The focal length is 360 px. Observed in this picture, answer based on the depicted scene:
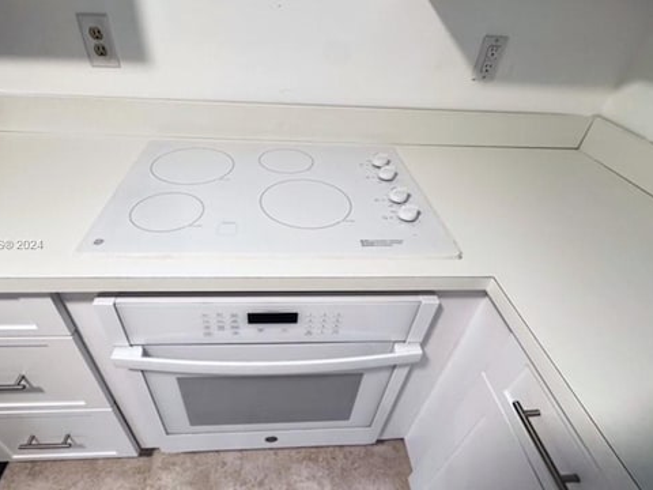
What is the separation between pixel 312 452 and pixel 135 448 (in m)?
0.54

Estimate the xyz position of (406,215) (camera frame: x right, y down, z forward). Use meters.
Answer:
(0.15, -0.06, 0.71)

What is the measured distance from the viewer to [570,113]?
1087 millimetres

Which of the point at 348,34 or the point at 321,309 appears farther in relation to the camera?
the point at 348,34

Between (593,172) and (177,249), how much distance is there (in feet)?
3.50

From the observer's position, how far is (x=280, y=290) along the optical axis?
0.61 meters

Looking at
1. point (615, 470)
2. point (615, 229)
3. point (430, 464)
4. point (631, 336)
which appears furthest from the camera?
point (430, 464)

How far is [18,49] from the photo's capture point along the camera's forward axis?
791 mm

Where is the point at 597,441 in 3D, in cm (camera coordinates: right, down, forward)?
(31, 22, 43)

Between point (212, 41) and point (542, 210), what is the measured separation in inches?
33.3

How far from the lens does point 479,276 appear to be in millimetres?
629

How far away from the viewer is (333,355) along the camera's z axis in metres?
0.73

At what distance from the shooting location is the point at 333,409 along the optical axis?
0.91m

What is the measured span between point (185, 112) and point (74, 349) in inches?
24.1

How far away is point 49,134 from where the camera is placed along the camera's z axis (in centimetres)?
89

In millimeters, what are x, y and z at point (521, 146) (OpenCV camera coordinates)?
(571, -291, 1103)

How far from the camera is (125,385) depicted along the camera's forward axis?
0.77 metres

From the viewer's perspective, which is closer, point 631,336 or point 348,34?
point 631,336

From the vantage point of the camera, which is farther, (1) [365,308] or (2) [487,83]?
(2) [487,83]

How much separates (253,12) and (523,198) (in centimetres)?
75

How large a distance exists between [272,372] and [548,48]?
1.05 meters

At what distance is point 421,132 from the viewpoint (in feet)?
3.37

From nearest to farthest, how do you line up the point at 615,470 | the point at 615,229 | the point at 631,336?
1. the point at 615,470
2. the point at 631,336
3. the point at 615,229
